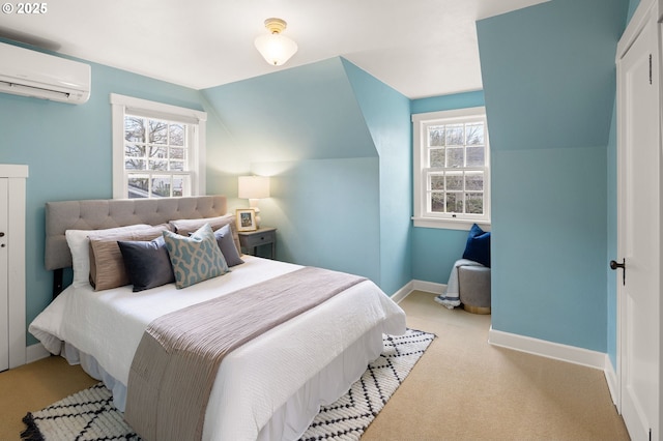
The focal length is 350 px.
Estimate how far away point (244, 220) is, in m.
4.199
